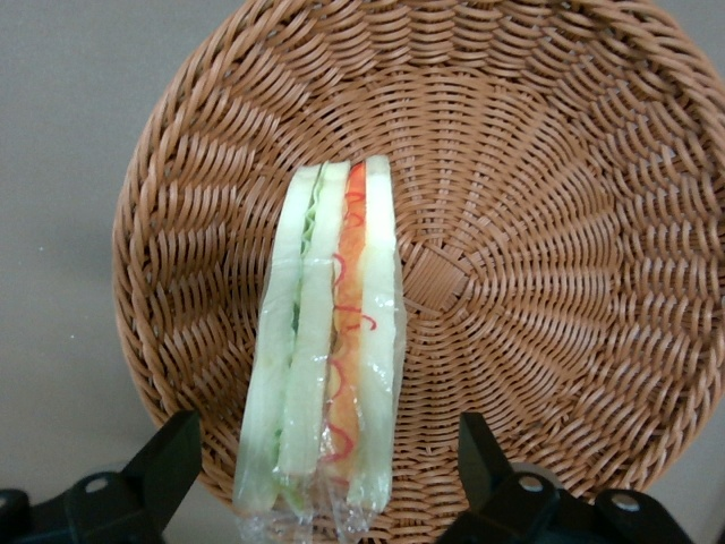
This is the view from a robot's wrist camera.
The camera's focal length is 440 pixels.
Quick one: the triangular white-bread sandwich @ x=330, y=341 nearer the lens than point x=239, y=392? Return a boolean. true
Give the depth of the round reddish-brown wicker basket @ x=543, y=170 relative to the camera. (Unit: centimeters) approx. 22.9 centimeters
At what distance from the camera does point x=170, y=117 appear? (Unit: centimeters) approx. 17.6 centimeters
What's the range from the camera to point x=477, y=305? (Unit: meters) approx. 0.240 meters
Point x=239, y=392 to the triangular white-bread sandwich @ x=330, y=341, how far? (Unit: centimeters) approx. 10.5 centimeters
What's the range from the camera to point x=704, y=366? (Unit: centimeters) approx. 21.2 centimeters
